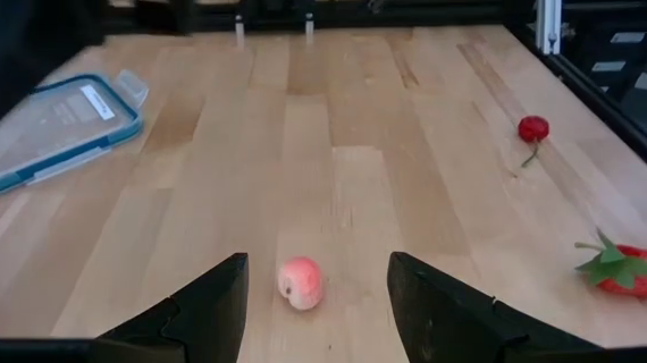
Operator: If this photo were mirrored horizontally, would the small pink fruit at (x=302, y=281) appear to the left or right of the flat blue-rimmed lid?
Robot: left
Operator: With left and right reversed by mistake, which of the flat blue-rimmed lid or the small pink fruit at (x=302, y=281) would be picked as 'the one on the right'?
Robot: the flat blue-rimmed lid
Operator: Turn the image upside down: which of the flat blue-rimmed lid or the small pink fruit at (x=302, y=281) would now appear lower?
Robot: the flat blue-rimmed lid
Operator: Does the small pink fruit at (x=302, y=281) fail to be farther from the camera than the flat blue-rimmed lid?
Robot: yes
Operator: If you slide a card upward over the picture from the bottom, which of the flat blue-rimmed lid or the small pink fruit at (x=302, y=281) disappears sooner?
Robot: the small pink fruit
